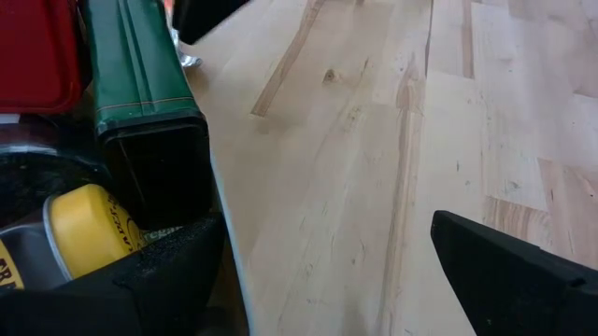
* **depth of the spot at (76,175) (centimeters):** 8.5
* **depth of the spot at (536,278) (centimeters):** 6.4
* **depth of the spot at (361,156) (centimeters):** 21.4
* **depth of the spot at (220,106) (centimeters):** 23.3
